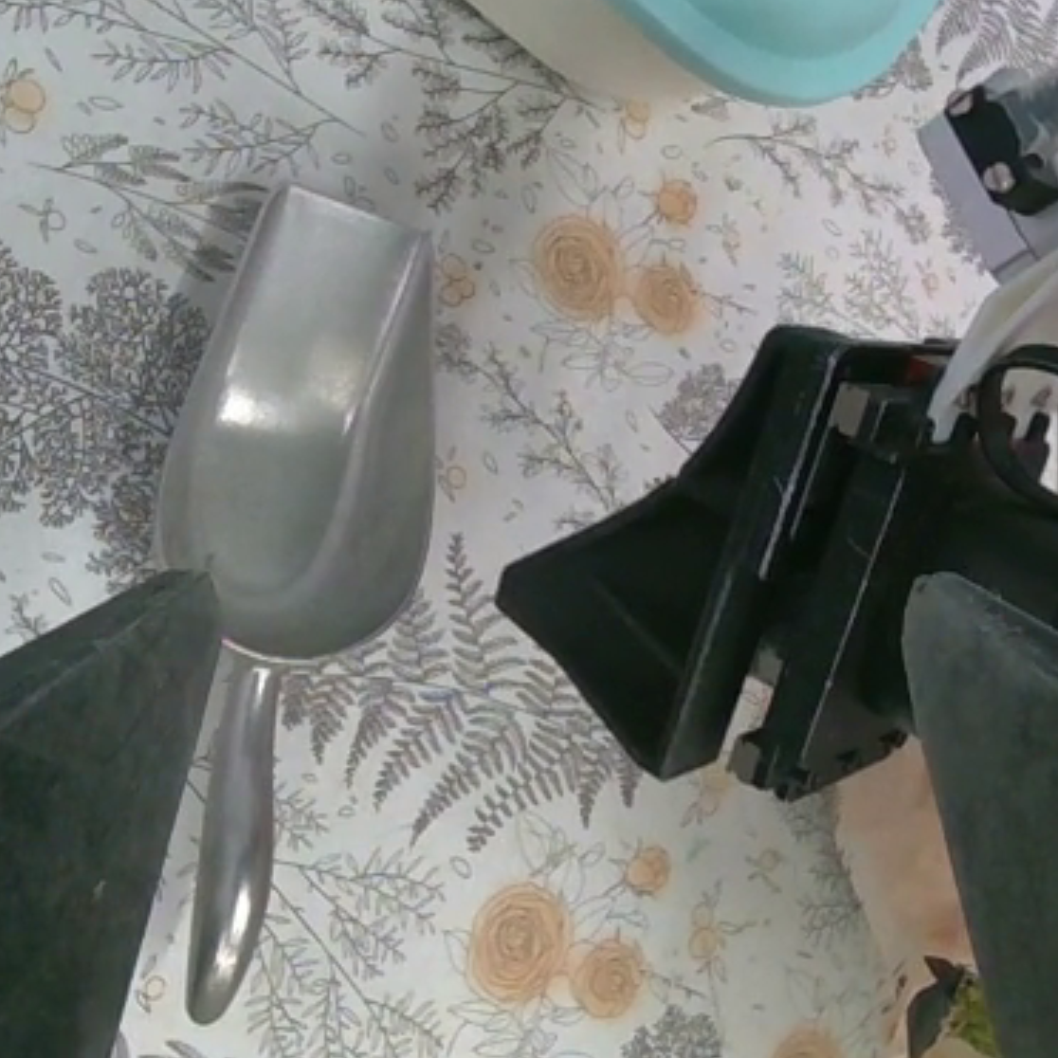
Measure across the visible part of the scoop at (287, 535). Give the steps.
Real size ≈ 21.0 cm
Edge pixels: (193, 915), (368, 215)
Apparent size = √((368 − 193)² + (915 − 215)²) = 722 px
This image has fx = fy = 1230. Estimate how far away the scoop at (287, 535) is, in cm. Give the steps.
Depth = focal length × real size / apparent size = 1230 × 21.0 / 722 = 35.8 cm
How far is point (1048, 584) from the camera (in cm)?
22.3
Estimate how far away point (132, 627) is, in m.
0.124
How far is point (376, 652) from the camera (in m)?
0.395
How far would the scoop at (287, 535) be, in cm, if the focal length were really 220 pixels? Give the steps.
Depth = focal length × real size / apparent size = 220 × 21.0 / 722 = 6.4 cm
